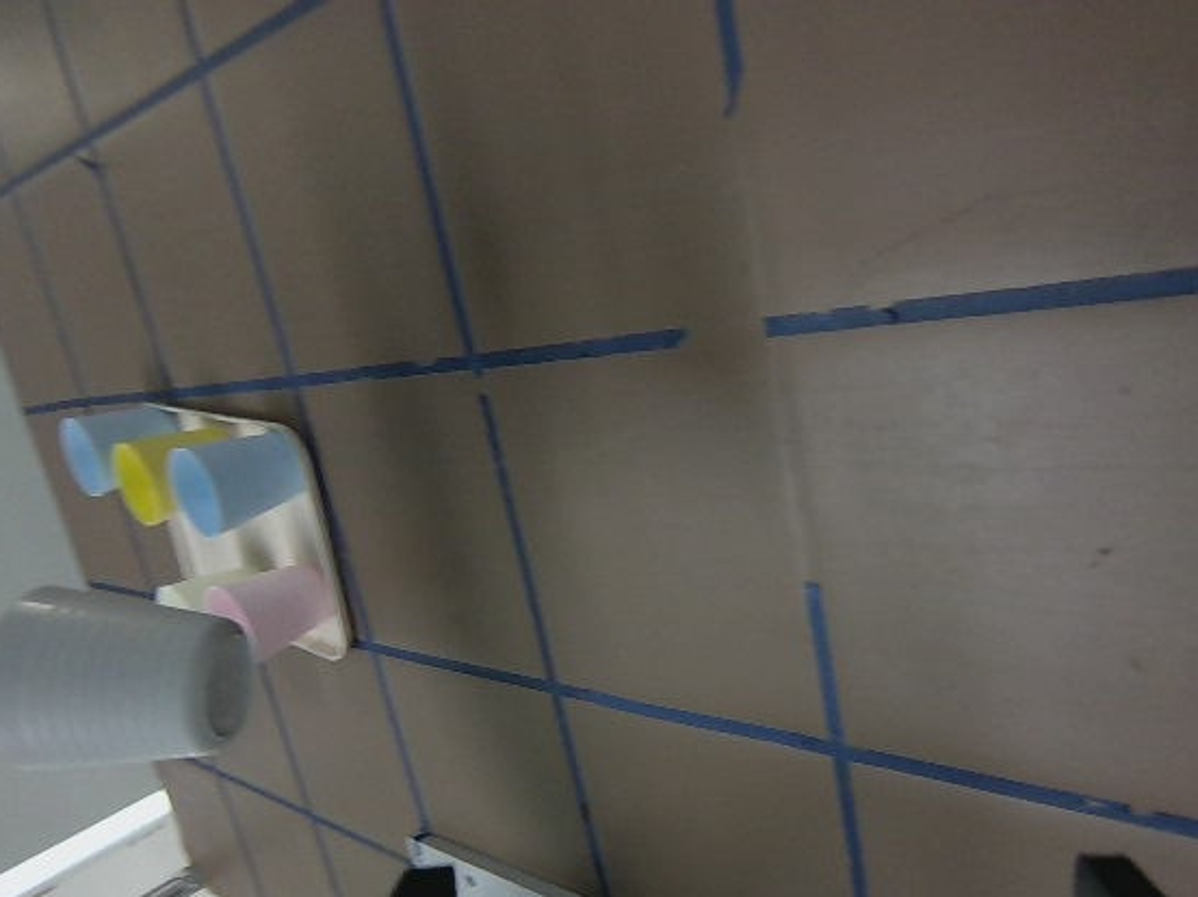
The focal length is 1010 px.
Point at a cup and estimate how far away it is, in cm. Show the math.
Pixel: (226, 482)
Edge pixels: (177, 496), (304, 470)
Span in pixels = √((304 - 177)² + (496 - 470)²) = 130 px
Actual span ≈ 10.5 cm
Depth = focal length · actual span / span in pixels = 1010 · 10.5 / 130 = 81.6 cm
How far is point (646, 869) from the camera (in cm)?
72.7
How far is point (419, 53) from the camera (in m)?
0.588
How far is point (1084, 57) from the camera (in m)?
0.366
